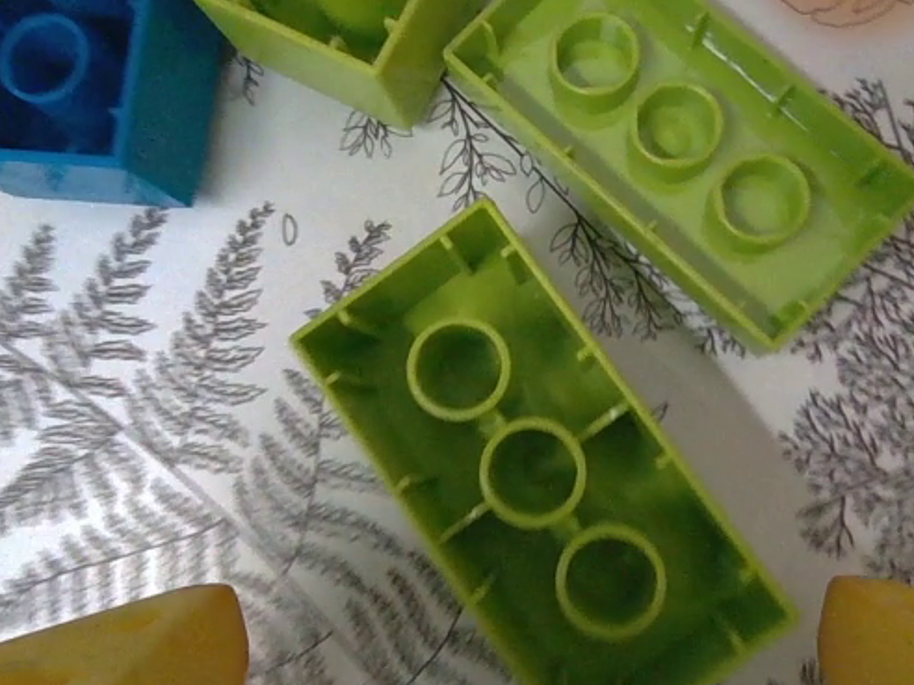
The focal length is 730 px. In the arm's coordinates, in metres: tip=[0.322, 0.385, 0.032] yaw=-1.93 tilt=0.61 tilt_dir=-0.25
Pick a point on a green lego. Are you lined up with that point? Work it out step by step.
Green lego: pixel (599, 565)
Spot straight below the gripper: (533, 615)
Error right in the image ≈ 0.010 m
Error up in the image ≈ 0.006 m
Image right, in the arm's axes = (cos(yaw), sin(yaw)) = (cos(-1.93), sin(-1.93)) = (-0.352, -0.936)
Image up, in the arm's axes = (-sin(yaw), cos(yaw)) = (0.936, -0.352)
Move = error right · image right + error up · image up = 0.010 · (-0.352, -0.936) + 0.006 · (0.936, -0.352) = (0.002, -0.011) m
New position = tip + move = (0.322, 0.385) + (0.002, -0.011) = (0.324, 0.374) m
Distance to move = √(0.002² + (-0.011)²) = 0.011 m
Lined up (within 0.02 m)? 0.011 < 0.02, so yes
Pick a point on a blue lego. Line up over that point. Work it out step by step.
Blue lego: pixel (78, 58)
Spot straight below the gripper: (533, 615)
Error right in the image ≈ -0.062 m
Error up in the image ≈ 0.077 m
Image right, in the arm's axes = (cos(yaw), sin(yaw)) = (cos(-1.93), sin(-1.93)) = (-0.352, -0.936)
Image up, in the arm's axes = (-sin(yaw), cos(yaw)) = (0.936, -0.352)
Move = error right · image right + error up · image up = -0.062 · (-0.352, -0.936) + 0.077 · (0.936, -0.352) = (0.094, 0.031) m
New position = tip + move = (0.322, 0.385) + (0.094, 0.031) = (0.416, 0.416) m
Distance to move = √(0.094² + 0.031²) = 0.099 m
Already lined up (within 0.02 m)? 0.099 ≥ 0.02, so no
